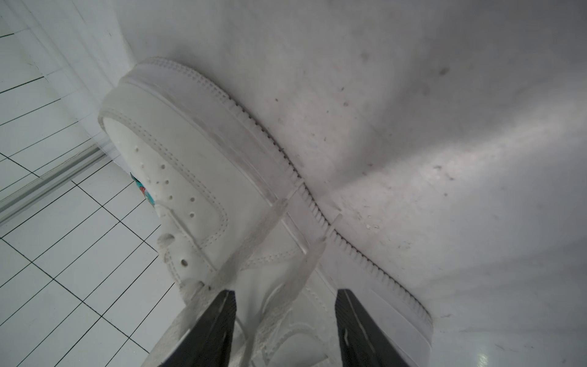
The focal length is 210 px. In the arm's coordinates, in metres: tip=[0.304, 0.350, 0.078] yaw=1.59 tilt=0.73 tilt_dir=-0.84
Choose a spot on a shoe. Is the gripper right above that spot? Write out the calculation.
Shoe: pixel (197, 165)
Going straight down, the gripper lands at: (341, 204)
Error right in the picture ≈ -0.065 m
Error up in the picture ≈ 0.030 m
Picture right, in the arm's axes = (cos(yaw), sin(yaw)) = (cos(1.59), sin(1.59)) = (-0.019, 1.000)
Picture up, in the arm's axes = (-sin(yaw), cos(yaw)) = (-1.000, -0.019)
Move = error right × picture right + error up × picture up = -0.065 × (-0.019, 1.000) + 0.030 × (-1.000, -0.019) = (-0.029, -0.066) m
Target = tip + move = (0.304, 0.350) + (-0.029, -0.066) = (0.275, 0.284) m
Length of the move = √((-0.029)² + (-0.066)²) = 0.072 m
Lined up (within 0.02 m)? 0.072 ≥ 0.02, so no
